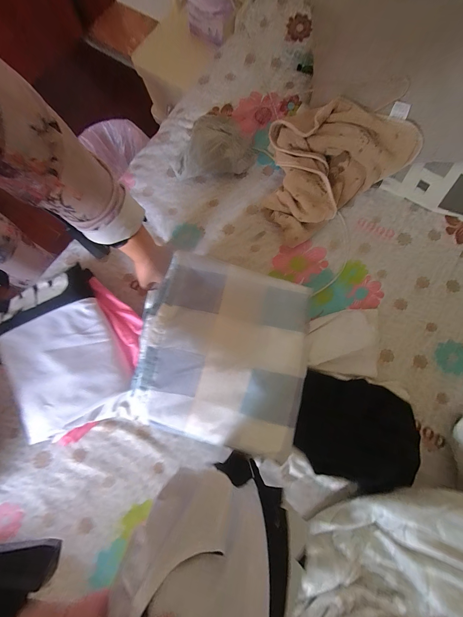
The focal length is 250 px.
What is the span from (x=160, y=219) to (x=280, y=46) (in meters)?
0.554

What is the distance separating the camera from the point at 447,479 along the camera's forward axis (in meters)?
0.452

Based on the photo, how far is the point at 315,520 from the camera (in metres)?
0.417

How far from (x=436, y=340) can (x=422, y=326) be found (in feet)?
0.120

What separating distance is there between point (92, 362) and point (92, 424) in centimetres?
12.2

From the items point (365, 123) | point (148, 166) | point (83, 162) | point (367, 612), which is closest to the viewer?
point (83, 162)

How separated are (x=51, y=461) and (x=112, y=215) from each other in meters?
0.465

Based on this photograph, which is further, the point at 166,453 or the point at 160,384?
the point at 166,453

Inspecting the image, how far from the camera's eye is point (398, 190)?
0.577 meters

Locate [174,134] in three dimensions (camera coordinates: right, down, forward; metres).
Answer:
(-0.132, -0.404, 0.581)

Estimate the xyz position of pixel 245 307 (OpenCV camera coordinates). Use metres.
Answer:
(0.026, -0.001, 0.445)

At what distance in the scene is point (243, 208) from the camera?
0.564m

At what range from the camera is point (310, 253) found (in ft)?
1.778

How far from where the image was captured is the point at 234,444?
0.401 metres

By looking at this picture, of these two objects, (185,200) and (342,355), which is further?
(185,200)

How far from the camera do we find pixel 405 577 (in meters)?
0.361

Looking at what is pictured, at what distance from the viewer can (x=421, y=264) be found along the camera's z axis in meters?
0.543

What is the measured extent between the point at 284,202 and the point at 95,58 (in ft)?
5.468

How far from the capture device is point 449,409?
47.0 cm

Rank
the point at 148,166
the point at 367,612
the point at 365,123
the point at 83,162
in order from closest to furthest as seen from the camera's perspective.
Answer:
the point at 83,162
the point at 367,612
the point at 365,123
the point at 148,166

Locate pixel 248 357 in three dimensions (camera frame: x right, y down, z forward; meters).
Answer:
(0.029, 0.081, 0.410)

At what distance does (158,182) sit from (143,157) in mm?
91

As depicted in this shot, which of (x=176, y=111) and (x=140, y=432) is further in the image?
(x=176, y=111)
